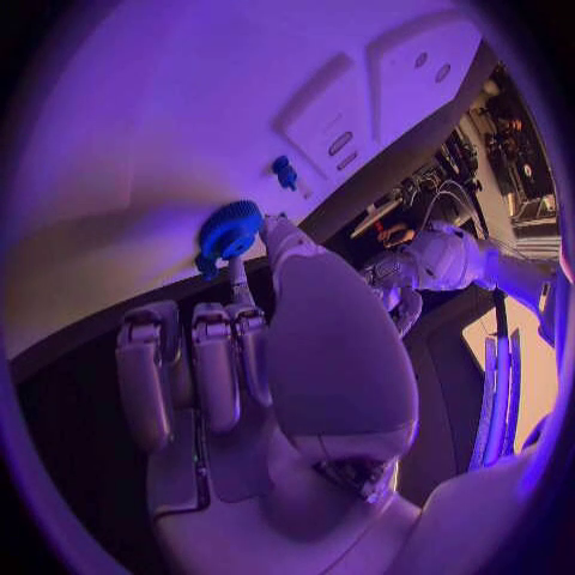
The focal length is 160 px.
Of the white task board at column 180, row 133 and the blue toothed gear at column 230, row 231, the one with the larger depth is the blue toothed gear.
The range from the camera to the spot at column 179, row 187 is 2.9 in.
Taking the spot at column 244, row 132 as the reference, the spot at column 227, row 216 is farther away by 1.9 in.
